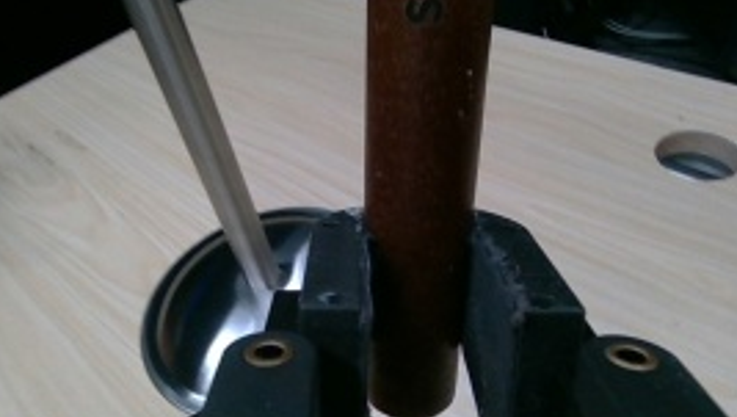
Next: depth of pixel 570,238 minus depth of pixel 451,42.

roughly 258 millimeters

Please report the distance between the lens and pixel 600,318.

roughly 297 millimeters

Estimate the camera's range to pixel 332,6.

roughly 594 millimeters

Tell me the distance from the camera to pixel 340,191.

roughly 394 millimeters

